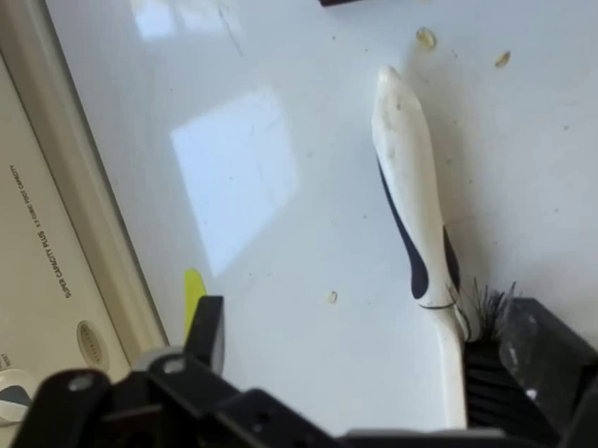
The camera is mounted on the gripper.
Whats the length of the smooth plastic handle at (403, 146)
Answer in meters. Round it. About 0.12 m
Does the width of the smooth plastic handle at (403, 146) exceed 0.04 m? Yes or no? No
